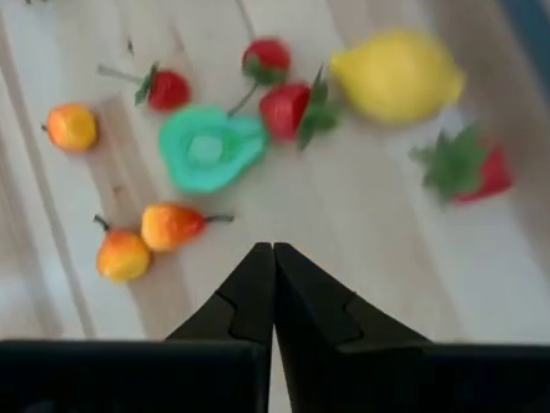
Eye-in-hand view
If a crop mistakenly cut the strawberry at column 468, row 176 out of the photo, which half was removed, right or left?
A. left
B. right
B
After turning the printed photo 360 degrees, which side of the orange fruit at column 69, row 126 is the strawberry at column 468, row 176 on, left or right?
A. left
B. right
B
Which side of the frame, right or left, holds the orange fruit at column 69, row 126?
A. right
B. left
B
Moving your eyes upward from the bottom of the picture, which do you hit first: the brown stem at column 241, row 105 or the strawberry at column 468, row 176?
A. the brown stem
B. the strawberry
B
